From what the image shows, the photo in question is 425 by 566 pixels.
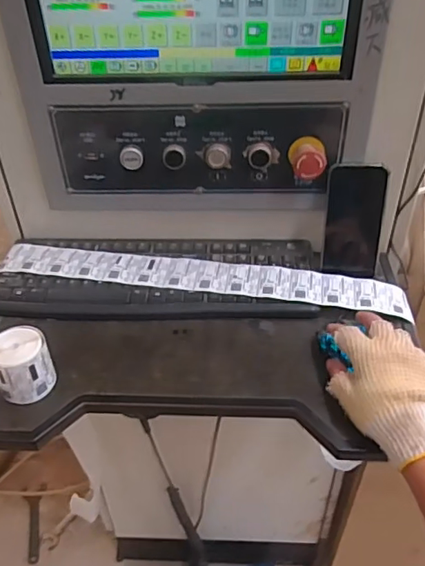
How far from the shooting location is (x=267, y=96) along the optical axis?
2.037ft

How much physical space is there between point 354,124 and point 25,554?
1504 millimetres

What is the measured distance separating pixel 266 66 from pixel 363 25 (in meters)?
0.11

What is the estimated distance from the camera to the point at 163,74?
61.1cm

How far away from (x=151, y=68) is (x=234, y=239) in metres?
0.26

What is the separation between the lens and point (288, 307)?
26.71 inches

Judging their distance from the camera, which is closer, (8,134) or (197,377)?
(197,377)

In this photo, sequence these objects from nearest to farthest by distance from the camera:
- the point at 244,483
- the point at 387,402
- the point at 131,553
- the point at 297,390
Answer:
the point at 387,402, the point at 297,390, the point at 244,483, the point at 131,553

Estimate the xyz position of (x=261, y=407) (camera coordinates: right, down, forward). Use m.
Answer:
(0.055, 0.138, 0.581)

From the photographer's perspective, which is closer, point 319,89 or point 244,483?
point 319,89

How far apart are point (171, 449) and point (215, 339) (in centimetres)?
57.9

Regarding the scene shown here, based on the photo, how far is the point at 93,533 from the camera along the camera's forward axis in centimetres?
157.7

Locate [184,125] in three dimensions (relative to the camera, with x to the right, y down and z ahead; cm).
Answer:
(-3.4, -19.4, 64.1)

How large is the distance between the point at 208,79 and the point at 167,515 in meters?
1.08

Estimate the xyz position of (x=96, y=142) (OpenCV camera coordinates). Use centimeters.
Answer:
(-14.6, -17.8, 66.1)

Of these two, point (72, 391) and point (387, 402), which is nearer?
point (387, 402)

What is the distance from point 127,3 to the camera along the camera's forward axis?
1.844 ft

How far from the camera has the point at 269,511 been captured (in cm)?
132.6

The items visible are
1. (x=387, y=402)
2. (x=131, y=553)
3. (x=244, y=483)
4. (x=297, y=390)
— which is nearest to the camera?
(x=387, y=402)

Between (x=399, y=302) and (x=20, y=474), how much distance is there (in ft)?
4.75

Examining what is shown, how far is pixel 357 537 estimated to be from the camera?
4.552ft

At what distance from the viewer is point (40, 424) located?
0.56m

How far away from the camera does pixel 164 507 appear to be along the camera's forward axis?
4.218ft
